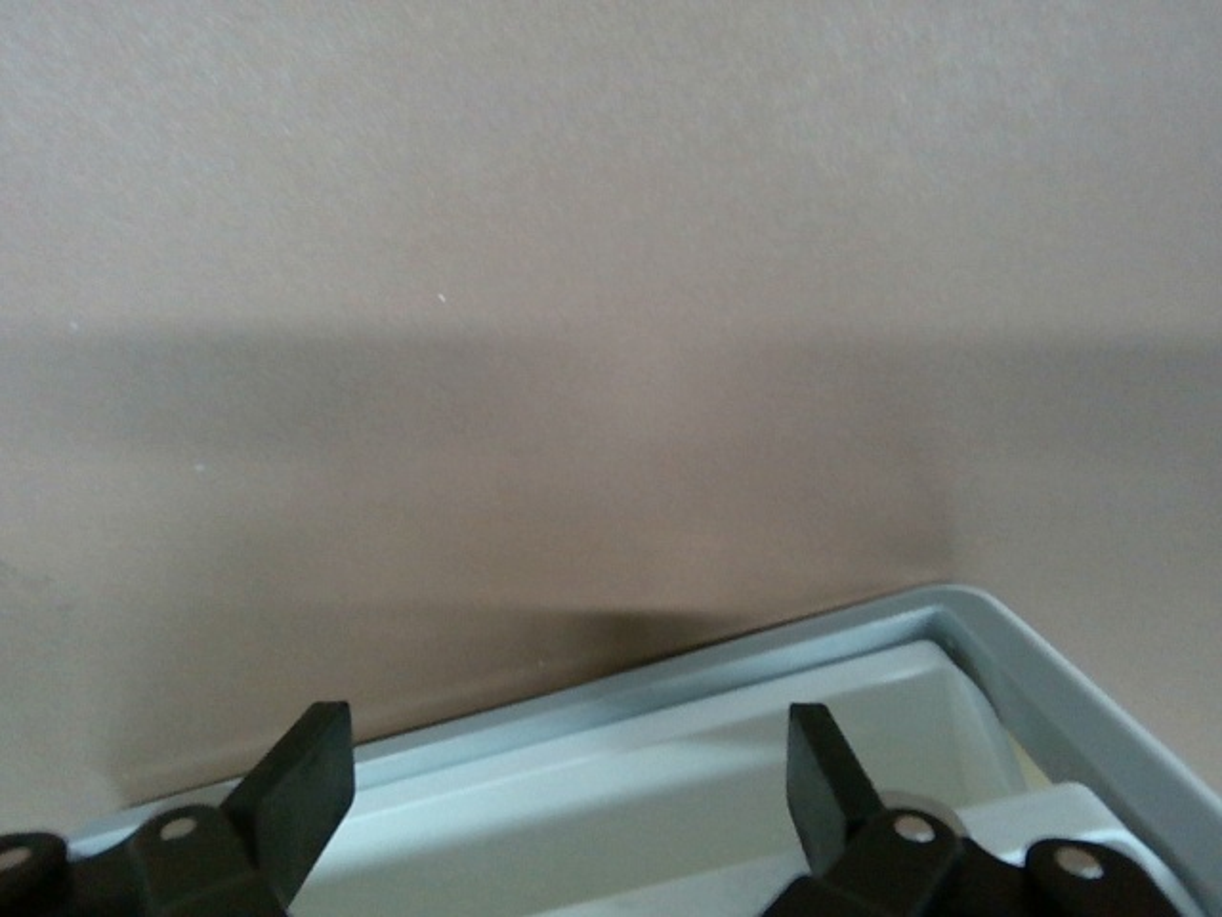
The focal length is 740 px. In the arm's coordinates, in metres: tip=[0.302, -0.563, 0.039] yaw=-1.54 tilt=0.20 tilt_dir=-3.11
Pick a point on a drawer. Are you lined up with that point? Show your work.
Drawer: pixel (993, 640)
Spot straight below the gripper: (580, 637)
Error right in the image ≈ 0.102 m
Error up in the image ≈ 0.014 m
Image right, in the arm's axes = (cos(yaw), sin(yaw)) = (cos(-1.54), sin(-1.54)) = (0.031, -1.000)
Image up, in the arm's axes = (-sin(yaw), cos(yaw)) = (1.000, 0.031)
Move = error right * image right + error up * image up = 0.102 * (0.031, -1.000) + 0.014 * (1.000, 0.031) = (0.017, -0.102) m
Target = tip + move = (0.302, -0.563) + (0.017, -0.102) = (0.319, -0.665) m
Length of the move = sqrt(0.017^2 + (-0.102)^2) = 0.103 m
Lined up (within 0.02 m)? 0.103 >= 0.02, so no
